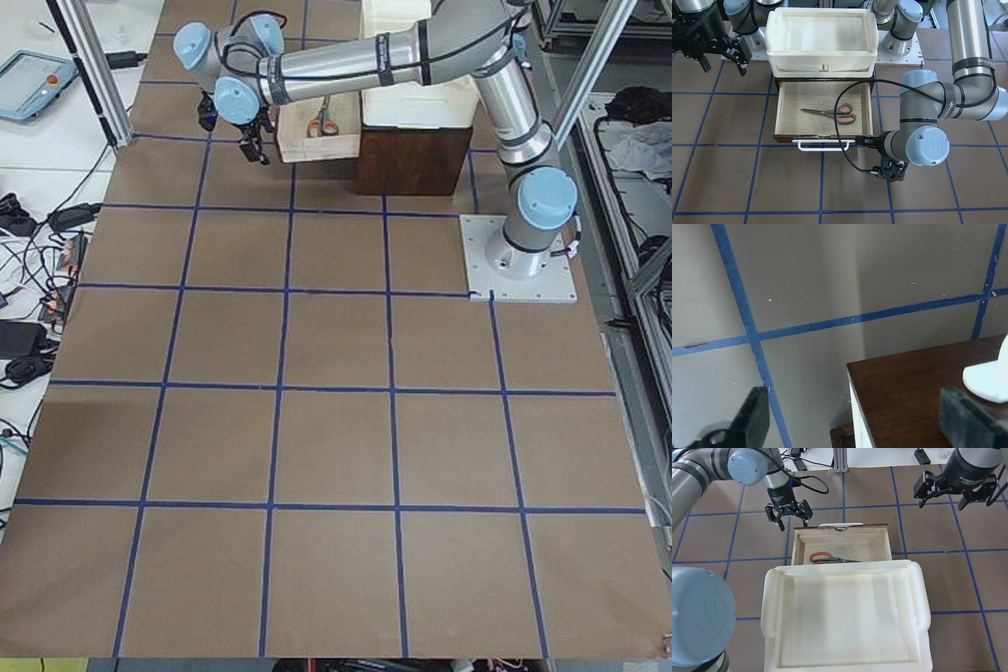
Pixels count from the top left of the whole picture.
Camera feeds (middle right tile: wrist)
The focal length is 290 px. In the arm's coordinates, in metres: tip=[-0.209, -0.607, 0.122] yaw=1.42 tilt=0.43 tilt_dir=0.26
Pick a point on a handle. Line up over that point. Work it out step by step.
Handle: pixel (1003, 375)
Spot straight below the gripper: (824, 286)
Offset right in the picture ~ 0.092 m
Offset up in the picture ~ -0.006 m
Picture right, in the arm's axes = (cos(yaw), sin(yaw)) = (cos(1.42), sin(1.42)) = (0.150, 0.989)
Picture up, in the arm's axes = (-sin(yaw), cos(yaw)) = (-0.989, 0.150)
Move = offset right * picture right + offset up * picture up = 0.092 * (0.150, 0.989) + (-0.006) * (-0.989, 0.150) = (0.020, 0.090) m
Goal = tip + move = (-0.209, -0.607) + (0.020, 0.090) = (-0.189, -0.517) m
Length of the move = sqrt(0.020**2 + 0.090**2) = 0.092 m
Already lined up (within 0.02 m)? 0.092 >= 0.02, so no
